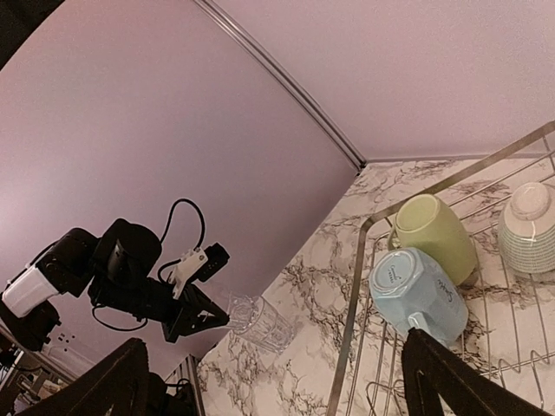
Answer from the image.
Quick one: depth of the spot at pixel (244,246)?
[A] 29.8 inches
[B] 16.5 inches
A
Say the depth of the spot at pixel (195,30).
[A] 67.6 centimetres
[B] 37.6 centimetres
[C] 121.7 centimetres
A
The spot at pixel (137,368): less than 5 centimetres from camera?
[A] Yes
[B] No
B
